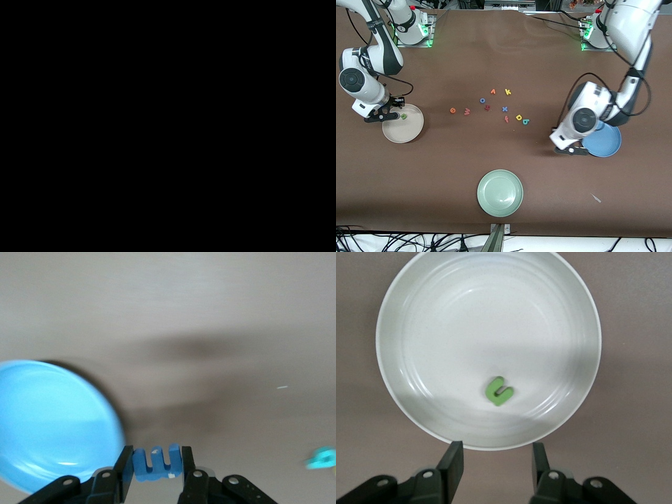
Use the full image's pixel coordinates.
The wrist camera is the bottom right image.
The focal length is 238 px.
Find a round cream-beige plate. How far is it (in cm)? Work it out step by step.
Location: (440, 295)
Endpoints: (375, 340), (601, 340)
Span in the image = 601 - 375 = 226 px
Actual span: about 19.5 cm
Depth = focal length * actual span / span in the image = 238 * 19.5 / 226 = 20.5 cm
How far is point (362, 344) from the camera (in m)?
0.22
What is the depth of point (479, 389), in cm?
24.0
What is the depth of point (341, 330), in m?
0.22
